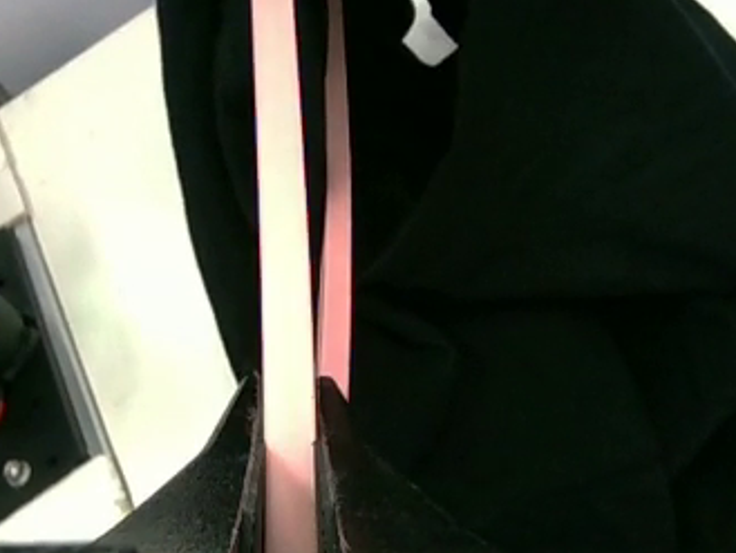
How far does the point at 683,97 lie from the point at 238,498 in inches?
8.95

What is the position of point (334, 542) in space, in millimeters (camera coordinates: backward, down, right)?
(-85, 26, -3)

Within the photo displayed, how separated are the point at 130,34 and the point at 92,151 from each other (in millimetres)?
115

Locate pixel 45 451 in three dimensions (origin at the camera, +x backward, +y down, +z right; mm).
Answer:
(-441, 90, -166)

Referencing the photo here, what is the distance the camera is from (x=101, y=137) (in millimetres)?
591

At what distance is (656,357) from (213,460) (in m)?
0.263

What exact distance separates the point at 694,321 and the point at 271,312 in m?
0.252

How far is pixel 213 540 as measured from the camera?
0.273 feet

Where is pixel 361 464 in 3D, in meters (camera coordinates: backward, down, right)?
(-0.108, 0.023, -0.001)

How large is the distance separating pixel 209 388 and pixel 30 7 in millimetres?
388

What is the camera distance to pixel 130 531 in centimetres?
8.6

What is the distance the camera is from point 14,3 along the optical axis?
655mm

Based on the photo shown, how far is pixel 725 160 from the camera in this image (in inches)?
11.58

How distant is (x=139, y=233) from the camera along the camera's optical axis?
526 mm

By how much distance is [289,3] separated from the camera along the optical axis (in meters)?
0.143

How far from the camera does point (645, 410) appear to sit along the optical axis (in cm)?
33.4

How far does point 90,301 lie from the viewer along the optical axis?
50.8 cm
